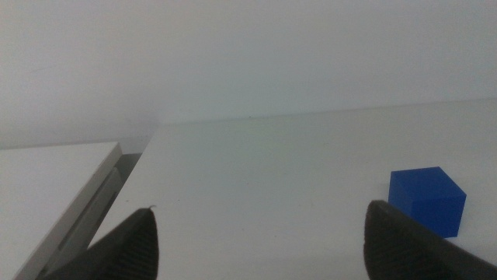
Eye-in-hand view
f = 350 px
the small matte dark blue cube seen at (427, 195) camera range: 0.318m
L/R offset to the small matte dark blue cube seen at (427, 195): 0.158m right
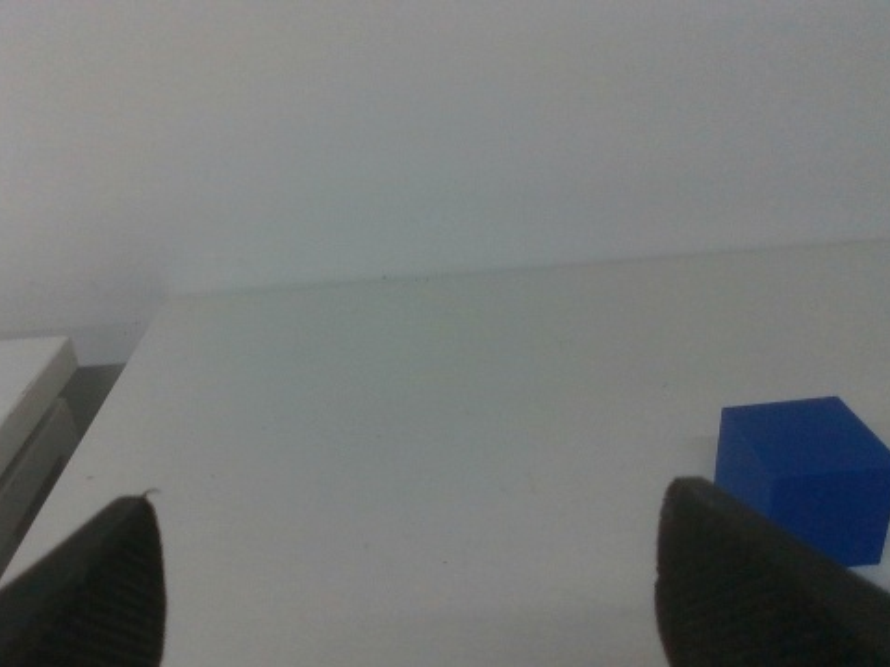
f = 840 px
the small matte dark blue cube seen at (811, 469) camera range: 0.316m
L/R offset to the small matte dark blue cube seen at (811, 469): 0.158m right
